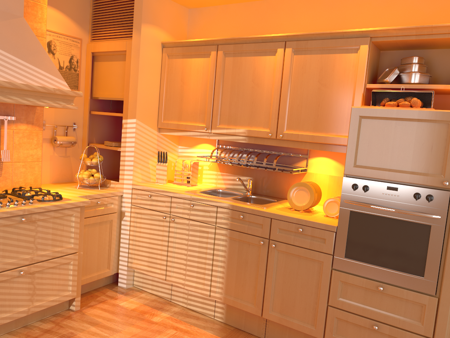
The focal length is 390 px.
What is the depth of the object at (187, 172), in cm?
359.6
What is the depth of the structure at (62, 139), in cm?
348.6
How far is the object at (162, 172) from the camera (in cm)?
354.6
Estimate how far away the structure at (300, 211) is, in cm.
285.5
